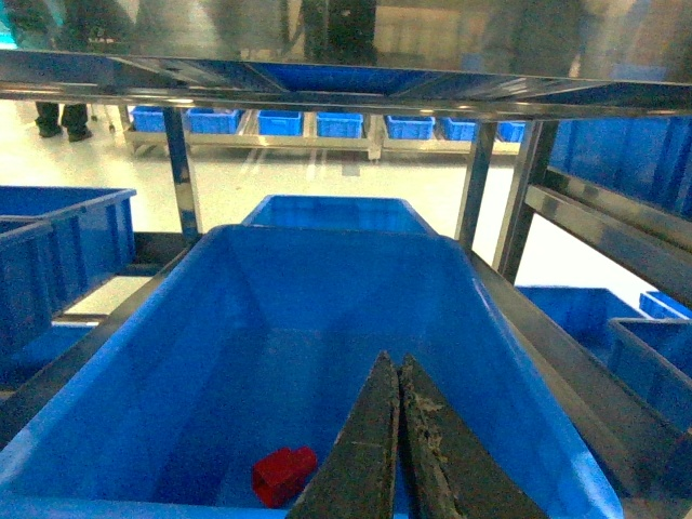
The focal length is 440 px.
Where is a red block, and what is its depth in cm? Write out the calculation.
Pixel: (283, 474)
Opposite edges: (256, 493), (314, 451)
Apparent size = √((314 − 256)² + (493 − 451)²) = 72 px
Real size ≈ 6.1 cm
Distance from the camera = focal length × real size / apparent size = 440 × 6.1 / 72 = 37.3 cm
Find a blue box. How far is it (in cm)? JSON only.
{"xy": [163, 358], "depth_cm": 40.1}
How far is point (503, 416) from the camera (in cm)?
34.9
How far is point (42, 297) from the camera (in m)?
0.680
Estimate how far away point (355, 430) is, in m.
0.073
